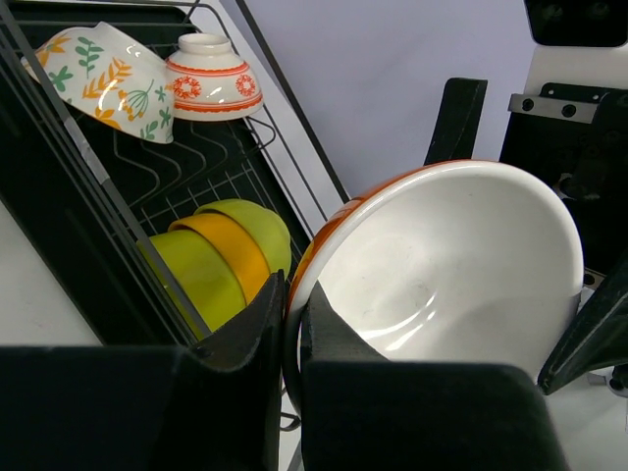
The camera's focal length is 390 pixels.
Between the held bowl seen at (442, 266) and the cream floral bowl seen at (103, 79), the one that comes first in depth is the held bowl.
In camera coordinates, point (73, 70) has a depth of 26.5 cm.
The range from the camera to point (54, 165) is 33.4 cm.
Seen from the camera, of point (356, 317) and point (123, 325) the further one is point (123, 325).
